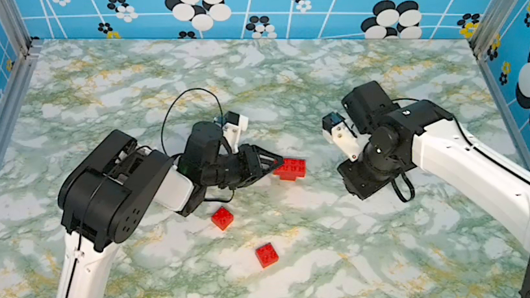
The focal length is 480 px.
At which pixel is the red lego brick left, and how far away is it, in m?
(223, 217), 0.913 m
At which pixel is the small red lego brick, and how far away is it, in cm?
(267, 256), 86.3 cm
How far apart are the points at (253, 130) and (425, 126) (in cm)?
49.7
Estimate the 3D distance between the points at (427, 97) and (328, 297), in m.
0.533
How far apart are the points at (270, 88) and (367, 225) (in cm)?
37.7
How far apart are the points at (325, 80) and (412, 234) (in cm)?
40.0
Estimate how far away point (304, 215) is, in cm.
93.5
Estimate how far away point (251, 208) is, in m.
0.943
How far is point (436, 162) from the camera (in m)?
0.584
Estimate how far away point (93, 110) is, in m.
1.102
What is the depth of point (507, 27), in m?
1.155
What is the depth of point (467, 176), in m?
0.543
